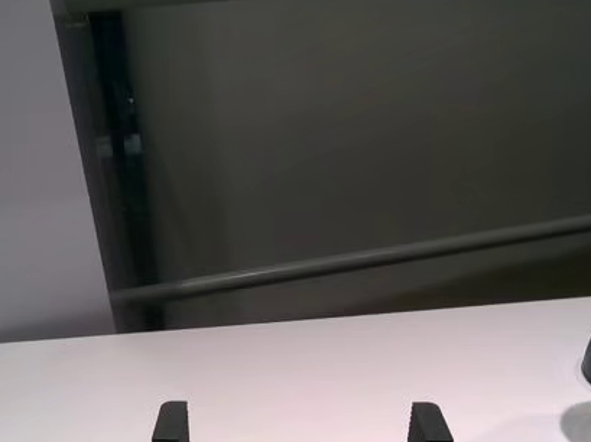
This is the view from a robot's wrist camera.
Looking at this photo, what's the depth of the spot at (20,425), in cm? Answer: 41.1
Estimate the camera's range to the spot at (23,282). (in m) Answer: 0.517
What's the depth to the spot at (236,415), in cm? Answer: 40.0
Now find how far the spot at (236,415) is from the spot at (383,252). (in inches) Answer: 20.8
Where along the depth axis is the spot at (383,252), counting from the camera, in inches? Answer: 34.9
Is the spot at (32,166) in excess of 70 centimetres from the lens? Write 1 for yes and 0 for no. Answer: 0
